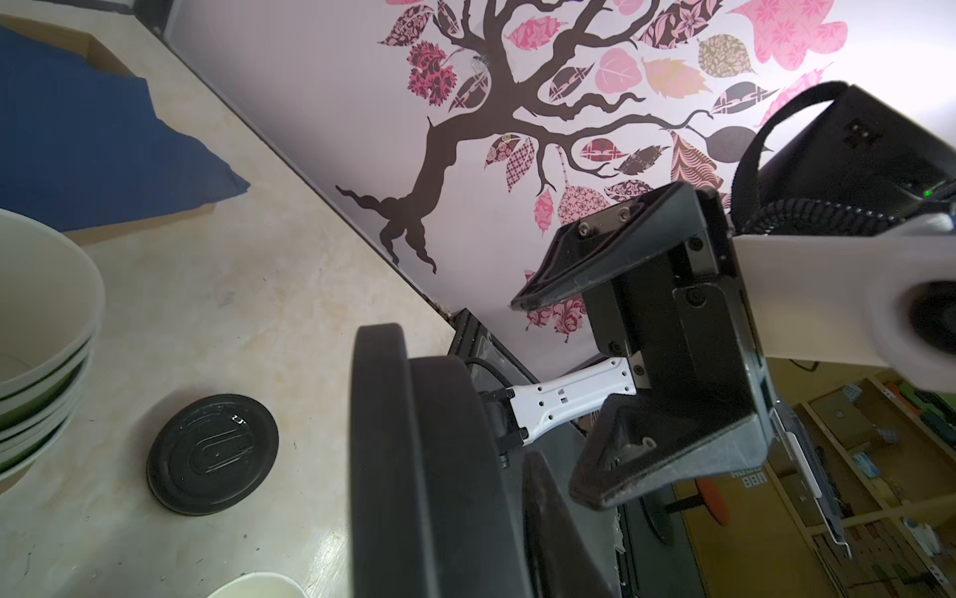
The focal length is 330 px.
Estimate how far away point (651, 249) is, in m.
0.125
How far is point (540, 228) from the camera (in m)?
0.656
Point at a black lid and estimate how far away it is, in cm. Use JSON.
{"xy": [214, 449], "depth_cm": 30.0}
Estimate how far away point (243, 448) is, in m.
0.311
